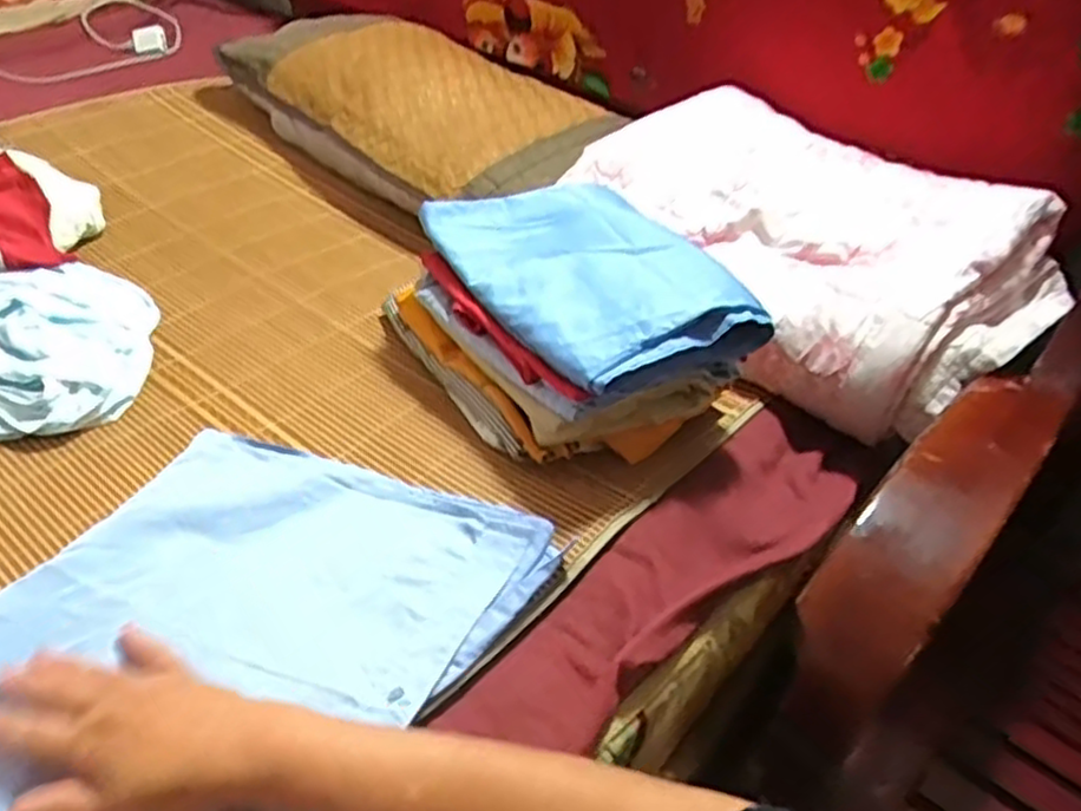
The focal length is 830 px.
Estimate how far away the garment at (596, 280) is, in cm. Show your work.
Endpoints: (422, 206), (772, 333)
Physical size ~ 32.2 cm
Size in pixels = sqrt((772 - 422)**2 + (333 - 206)**2) = 372 px
Distance from the camera = focal length * physical size / size in pixels = 830 * 32.2 / 372 = 71.8 cm
